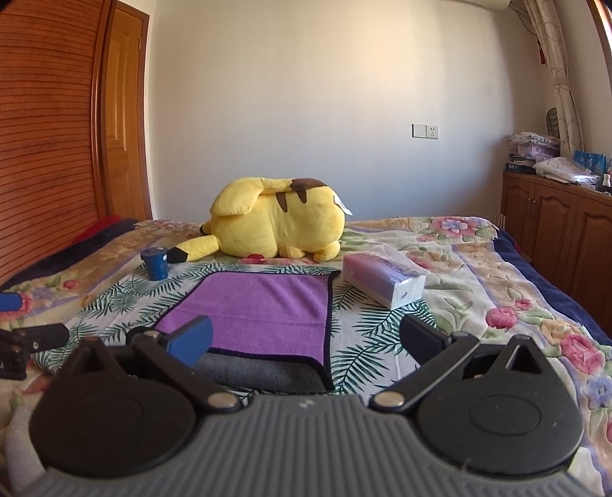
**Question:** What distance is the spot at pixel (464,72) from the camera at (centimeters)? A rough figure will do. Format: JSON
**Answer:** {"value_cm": 129}

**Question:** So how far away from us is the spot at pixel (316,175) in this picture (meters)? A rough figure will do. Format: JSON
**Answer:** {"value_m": 1.66}

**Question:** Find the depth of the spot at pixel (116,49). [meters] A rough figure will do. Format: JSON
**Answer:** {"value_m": 1.15}

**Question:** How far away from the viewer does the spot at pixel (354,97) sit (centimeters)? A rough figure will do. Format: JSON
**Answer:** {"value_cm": 147}

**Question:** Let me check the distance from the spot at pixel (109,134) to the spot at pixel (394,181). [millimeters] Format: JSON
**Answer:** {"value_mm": 1768}

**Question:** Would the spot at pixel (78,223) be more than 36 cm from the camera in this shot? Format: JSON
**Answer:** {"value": true}

